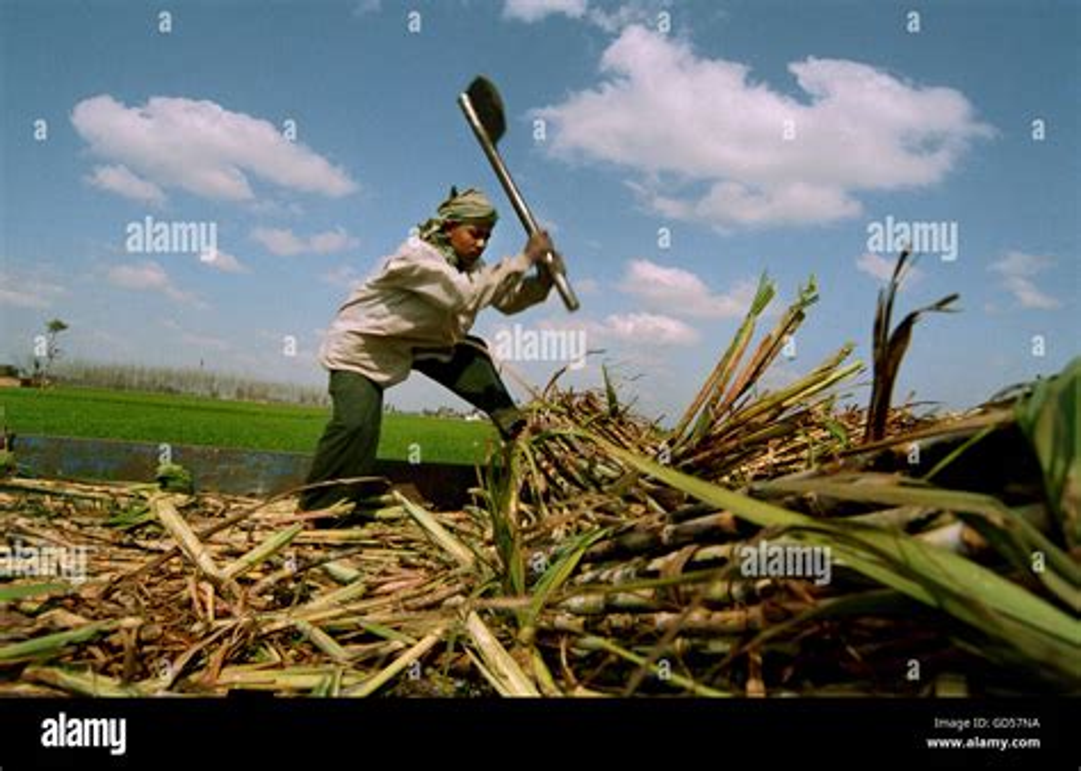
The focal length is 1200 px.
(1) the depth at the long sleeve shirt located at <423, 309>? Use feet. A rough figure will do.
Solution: Around 16 ft
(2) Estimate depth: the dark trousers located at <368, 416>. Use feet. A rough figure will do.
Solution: Around 16 ft
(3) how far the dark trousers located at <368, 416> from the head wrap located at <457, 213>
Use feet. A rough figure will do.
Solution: Around 3 ft
